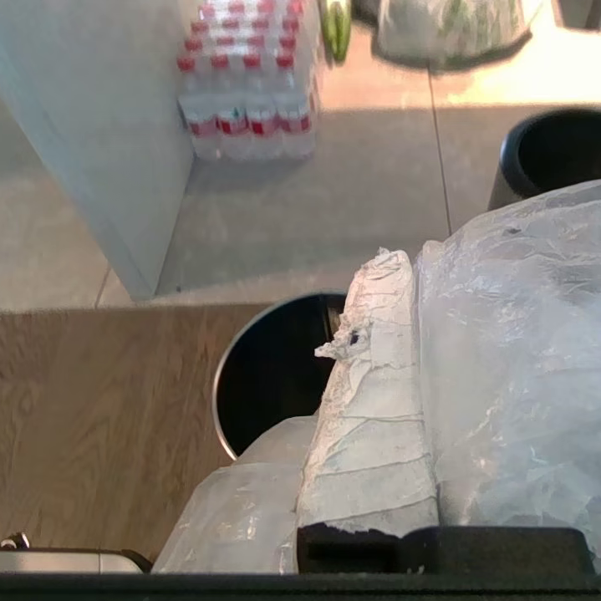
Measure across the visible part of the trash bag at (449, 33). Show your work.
Actual size ≈ 36.0 cm
Edge pixels: (377, 33), (527, 33)
Apparent size = 527 − 377 = 150 px
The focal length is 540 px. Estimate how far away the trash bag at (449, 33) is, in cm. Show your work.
Depth = focal length × actual size ÷ apparent size = 540 × 36.0 ÷ 150 = 129.6 cm
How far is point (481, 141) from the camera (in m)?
1.14
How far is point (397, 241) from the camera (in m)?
0.97
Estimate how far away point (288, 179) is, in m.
1.09
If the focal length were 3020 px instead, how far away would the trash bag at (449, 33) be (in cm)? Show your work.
Depth = focal length × actual size ÷ apparent size = 3020 × 36.0 ÷ 150 = 724.8 cm
